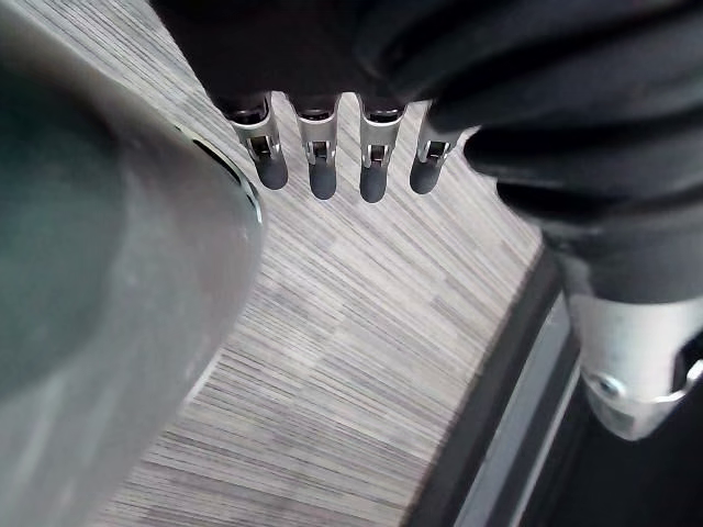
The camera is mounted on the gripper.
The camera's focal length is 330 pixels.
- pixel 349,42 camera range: 0.066 meters
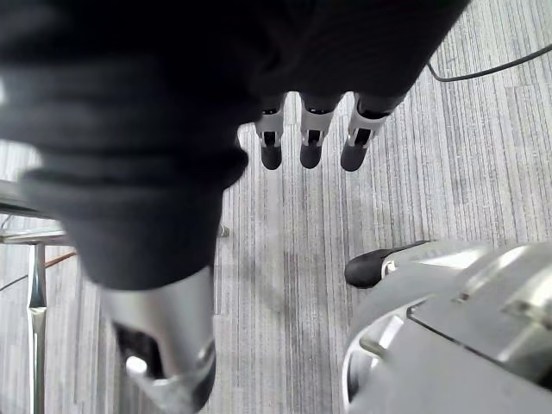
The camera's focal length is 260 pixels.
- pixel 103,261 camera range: 0.062 meters
